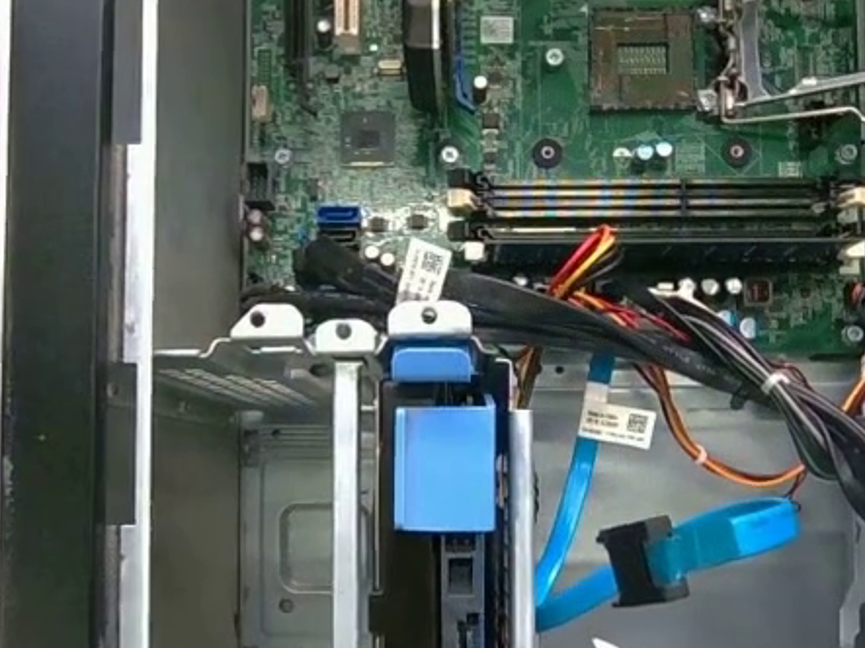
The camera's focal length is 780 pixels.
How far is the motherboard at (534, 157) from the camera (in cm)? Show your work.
Real span ≈ 24.1 cm
Opposite edges: (248, 157), (862, 157)
Span in pixels = 862 - 248 = 614 px
Distance = focal length × real span / span in pixels = 780 × 24.1 / 614 = 30.6 cm
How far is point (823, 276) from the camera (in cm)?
30.1
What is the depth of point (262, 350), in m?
0.175
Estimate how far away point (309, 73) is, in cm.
30.7
